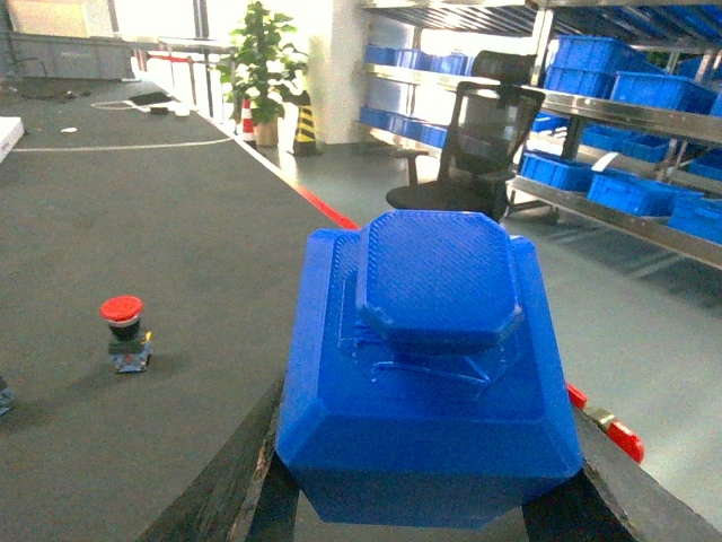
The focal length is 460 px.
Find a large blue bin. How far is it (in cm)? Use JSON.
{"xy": [426, 411], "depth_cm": 6.3}
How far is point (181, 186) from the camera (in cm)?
105.2
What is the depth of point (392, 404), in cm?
6.3
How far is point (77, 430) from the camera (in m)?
0.414
